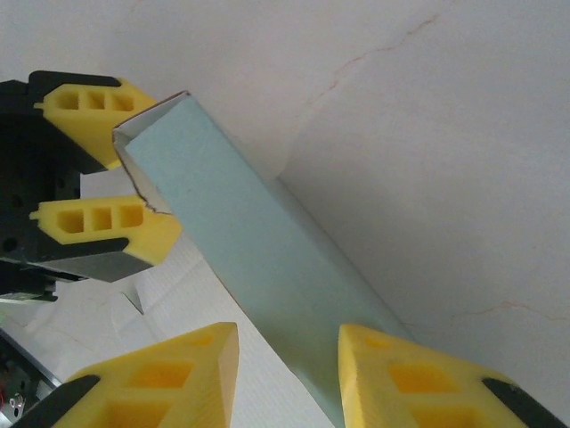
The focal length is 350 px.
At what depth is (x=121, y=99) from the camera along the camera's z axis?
17.7 centimetres

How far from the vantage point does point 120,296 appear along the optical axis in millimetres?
312

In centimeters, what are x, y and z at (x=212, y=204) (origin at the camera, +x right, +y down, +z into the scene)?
(-2.2, -0.3, 11.0)

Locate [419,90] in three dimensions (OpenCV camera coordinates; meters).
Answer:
(0.080, -0.072, 0.204)

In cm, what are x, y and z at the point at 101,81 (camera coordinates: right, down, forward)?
(-9.2, -6.7, 17.4)

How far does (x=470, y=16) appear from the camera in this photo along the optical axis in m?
0.191

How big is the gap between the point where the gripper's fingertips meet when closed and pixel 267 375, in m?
0.183

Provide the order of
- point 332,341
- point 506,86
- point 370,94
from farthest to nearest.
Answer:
1. point 370,94
2. point 506,86
3. point 332,341

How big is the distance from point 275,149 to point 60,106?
0.128 meters

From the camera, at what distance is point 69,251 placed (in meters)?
0.142

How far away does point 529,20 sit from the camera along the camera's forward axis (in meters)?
0.181

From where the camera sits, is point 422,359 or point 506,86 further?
point 506,86

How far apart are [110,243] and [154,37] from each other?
208 millimetres

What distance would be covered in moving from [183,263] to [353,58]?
19.5 centimetres

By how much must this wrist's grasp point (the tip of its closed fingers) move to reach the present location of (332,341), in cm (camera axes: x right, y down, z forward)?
(1.3, 0.2, 0.5)

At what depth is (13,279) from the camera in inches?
6.18

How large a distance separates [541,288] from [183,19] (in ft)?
0.983

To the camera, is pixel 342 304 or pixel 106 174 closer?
pixel 342 304

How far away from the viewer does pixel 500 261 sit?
0.192 m

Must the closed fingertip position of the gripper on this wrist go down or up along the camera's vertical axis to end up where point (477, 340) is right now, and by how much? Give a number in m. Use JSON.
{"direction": "down", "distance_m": 0.038}

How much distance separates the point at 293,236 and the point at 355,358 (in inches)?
1.62

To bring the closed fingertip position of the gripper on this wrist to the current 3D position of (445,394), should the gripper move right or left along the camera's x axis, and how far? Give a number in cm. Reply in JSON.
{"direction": "right", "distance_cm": 2.6}

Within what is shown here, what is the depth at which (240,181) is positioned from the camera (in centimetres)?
11.0

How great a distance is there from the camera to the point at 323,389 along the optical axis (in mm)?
98

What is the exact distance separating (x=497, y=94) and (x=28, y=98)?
0.236 metres

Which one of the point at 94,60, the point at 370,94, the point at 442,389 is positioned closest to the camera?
the point at 442,389

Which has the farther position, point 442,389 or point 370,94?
point 370,94
